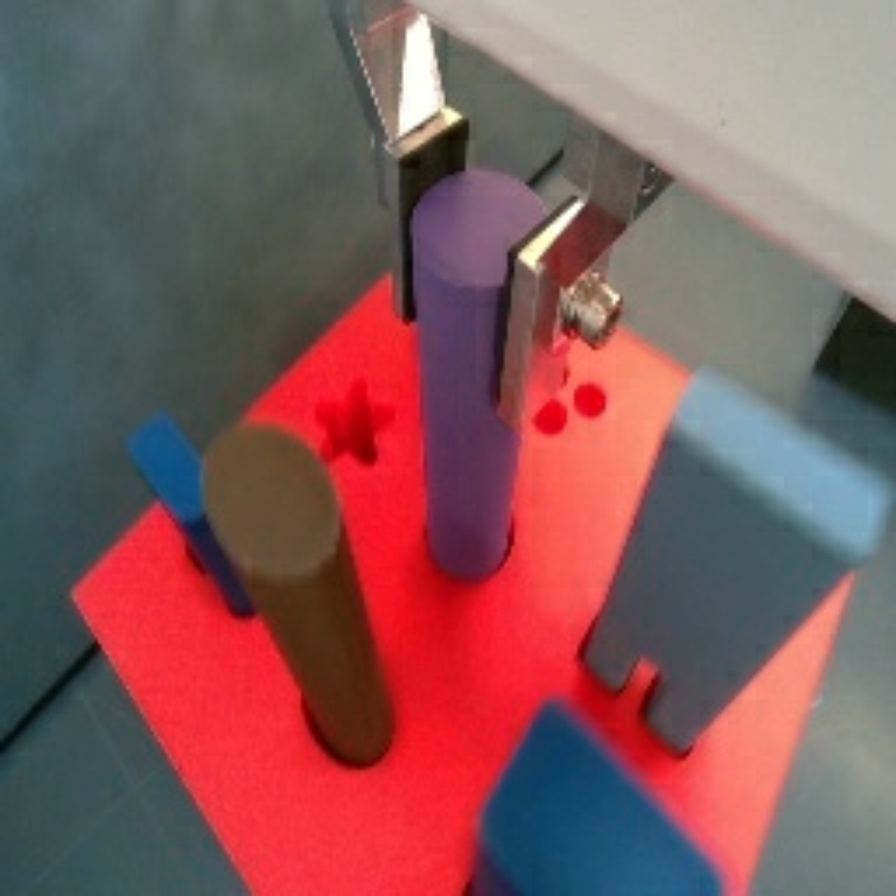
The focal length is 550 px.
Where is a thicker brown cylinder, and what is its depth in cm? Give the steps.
Pixel: (309, 579)
Endpoints: (260, 616), (354, 569)
Size in pixels = sqrt((354 - 260)^2 + (616 - 569)^2) = 105 px
Real size ≈ 2.1 cm
Distance = focal length * real size / size in pixels = 550 * 2.1 / 105 = 11.0 cm
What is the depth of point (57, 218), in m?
0.24
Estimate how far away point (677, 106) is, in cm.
6.5
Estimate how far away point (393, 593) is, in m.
0.21
